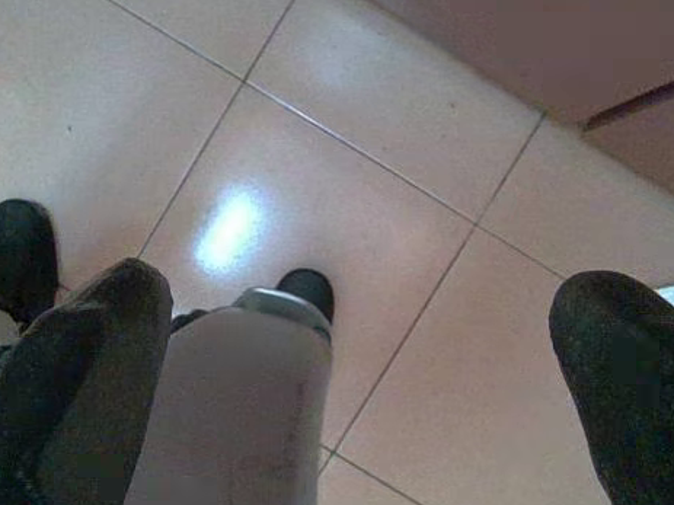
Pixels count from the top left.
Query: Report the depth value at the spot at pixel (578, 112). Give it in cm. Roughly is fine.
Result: 57
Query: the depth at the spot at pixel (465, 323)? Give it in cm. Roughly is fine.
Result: 65
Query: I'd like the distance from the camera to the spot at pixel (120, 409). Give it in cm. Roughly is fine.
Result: 7
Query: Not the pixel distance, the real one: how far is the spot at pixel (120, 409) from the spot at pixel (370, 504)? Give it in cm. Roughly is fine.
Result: 63
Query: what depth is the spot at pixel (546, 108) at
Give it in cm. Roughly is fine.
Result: 60
